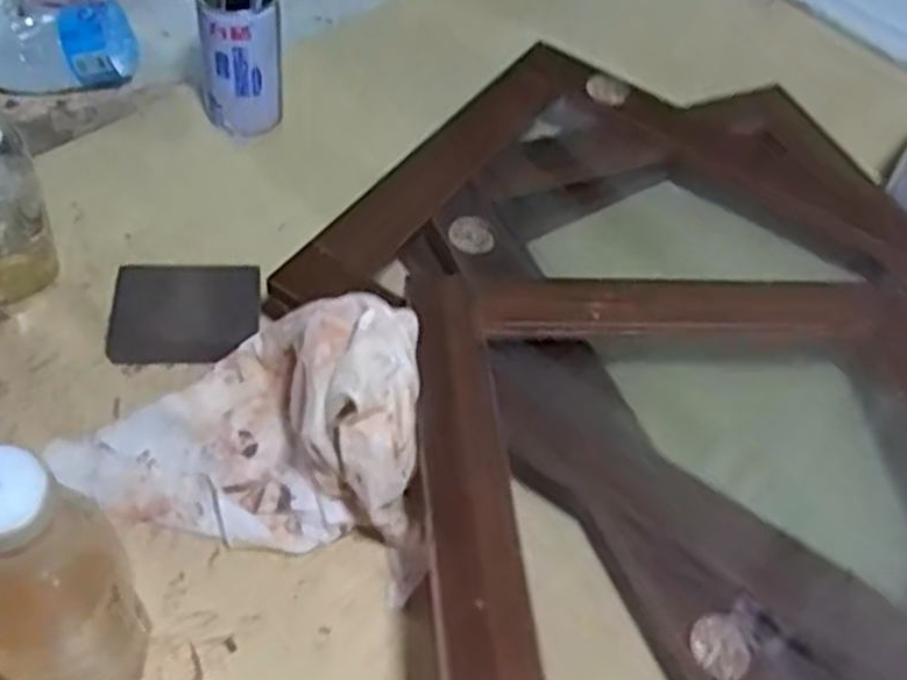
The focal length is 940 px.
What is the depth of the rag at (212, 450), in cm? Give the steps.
Edges: (43, 453), (418, 453)
Actual size ~ 21.9 cm
Apparent size = 418 - 43 = 375 px
Distance from the camera = focal length * actual size / apparent size = 940 * 21.9 / 375 = 54.9 cm
